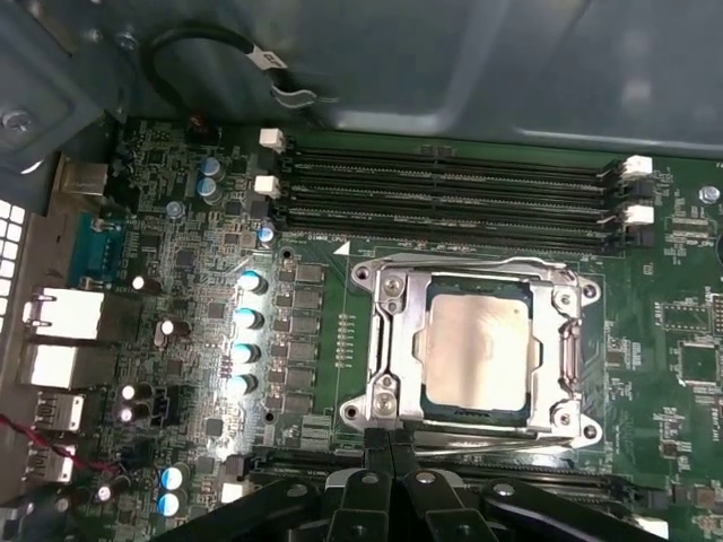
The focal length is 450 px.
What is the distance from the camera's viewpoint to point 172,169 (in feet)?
0.635

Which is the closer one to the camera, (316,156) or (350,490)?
(350,490)

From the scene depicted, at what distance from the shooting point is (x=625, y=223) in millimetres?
175

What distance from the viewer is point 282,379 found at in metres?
0.178

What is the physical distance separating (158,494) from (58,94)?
0.473ft

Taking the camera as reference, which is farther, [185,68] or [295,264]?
[295,264]

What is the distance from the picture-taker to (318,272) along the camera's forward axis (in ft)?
0.585

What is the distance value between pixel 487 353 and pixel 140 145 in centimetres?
17.1

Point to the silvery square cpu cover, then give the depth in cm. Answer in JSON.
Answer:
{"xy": [395, 328], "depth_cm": 17.7}

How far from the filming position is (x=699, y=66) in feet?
0.460

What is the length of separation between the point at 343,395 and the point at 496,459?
64 millimetres

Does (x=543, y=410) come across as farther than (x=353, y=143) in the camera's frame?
No

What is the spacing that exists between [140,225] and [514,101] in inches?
6.26

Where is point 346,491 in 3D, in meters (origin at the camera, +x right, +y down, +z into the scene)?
(-0.003, 0.052, 0.107)

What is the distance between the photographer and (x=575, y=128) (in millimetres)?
183

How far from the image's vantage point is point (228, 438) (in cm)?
17.5

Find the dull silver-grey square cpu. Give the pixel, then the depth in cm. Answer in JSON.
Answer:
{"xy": [475, 344], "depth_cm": 17.3}

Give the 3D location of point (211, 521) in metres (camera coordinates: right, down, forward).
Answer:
(-0.030, 0.051, 0.092)

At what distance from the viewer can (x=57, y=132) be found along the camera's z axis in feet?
0.460
